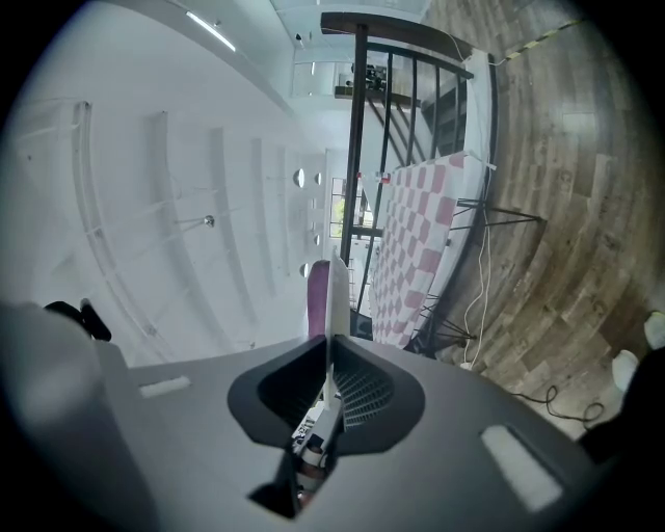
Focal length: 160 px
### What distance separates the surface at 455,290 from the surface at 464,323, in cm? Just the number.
31.6

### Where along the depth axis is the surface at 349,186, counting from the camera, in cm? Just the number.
107.5

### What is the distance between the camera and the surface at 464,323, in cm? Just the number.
105.0

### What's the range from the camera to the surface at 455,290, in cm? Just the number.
123.4

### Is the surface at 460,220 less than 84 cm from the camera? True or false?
False.

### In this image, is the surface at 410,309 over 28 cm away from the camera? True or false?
True.

